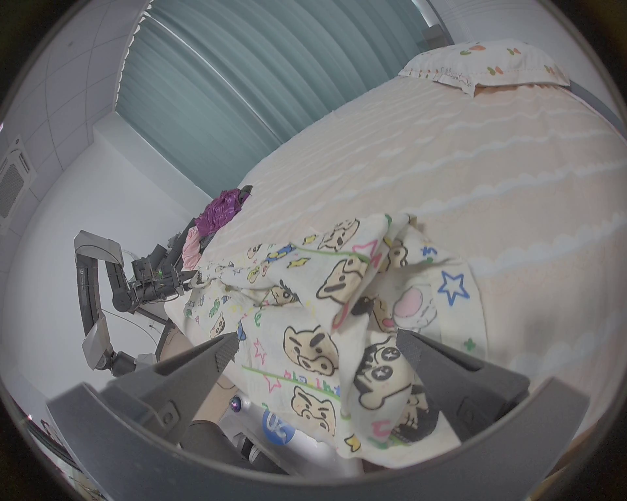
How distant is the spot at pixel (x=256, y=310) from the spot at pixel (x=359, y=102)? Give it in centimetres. 102.2 cm
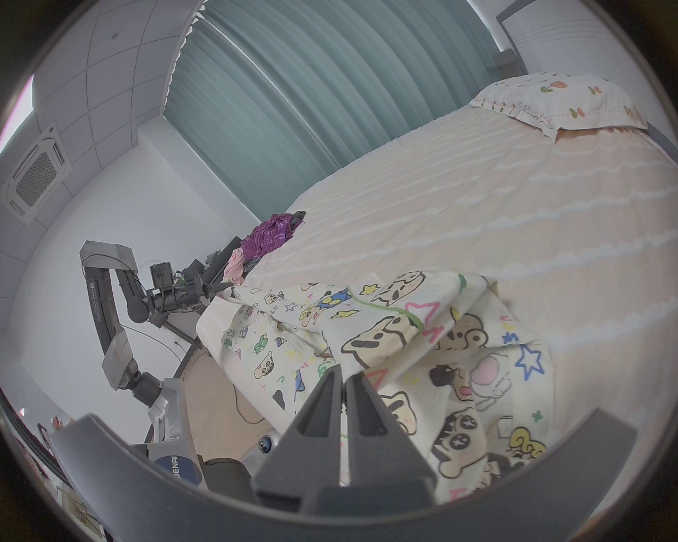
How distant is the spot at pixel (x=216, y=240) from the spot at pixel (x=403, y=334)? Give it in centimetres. 294.0 cm
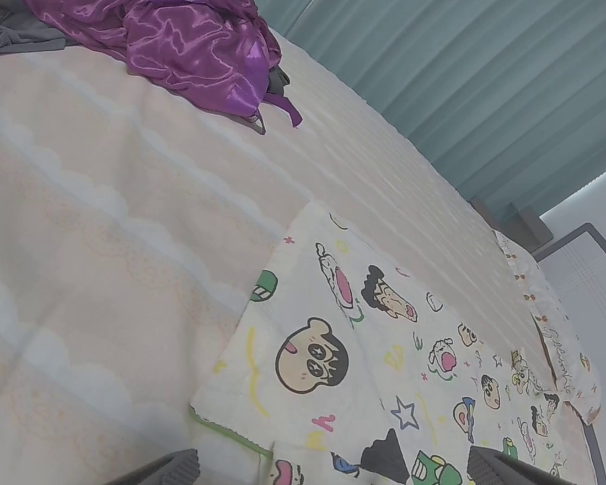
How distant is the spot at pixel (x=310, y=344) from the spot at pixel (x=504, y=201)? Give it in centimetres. 180.2 cm
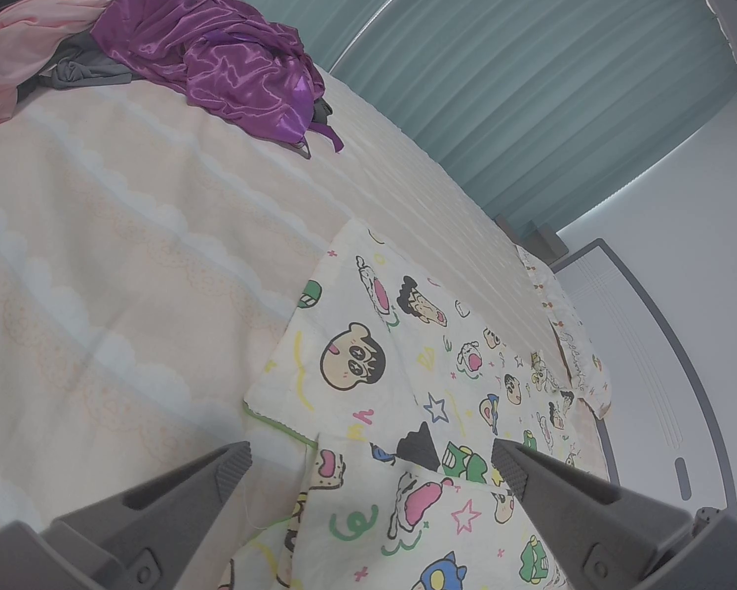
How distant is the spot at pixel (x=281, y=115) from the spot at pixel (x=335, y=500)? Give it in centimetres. 33.0 cm
